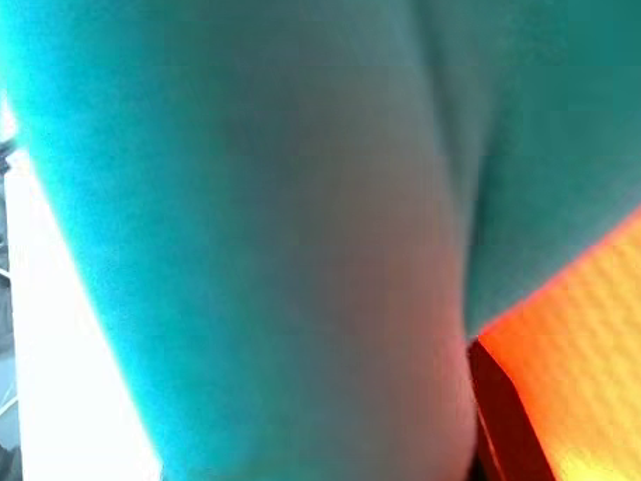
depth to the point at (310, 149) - 5.0 cm
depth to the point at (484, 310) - 6.6 cm
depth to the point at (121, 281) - 5.2 cm
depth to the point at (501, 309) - 6.8 cm
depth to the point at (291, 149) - 5.0 cm
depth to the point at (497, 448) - 6.4 cm
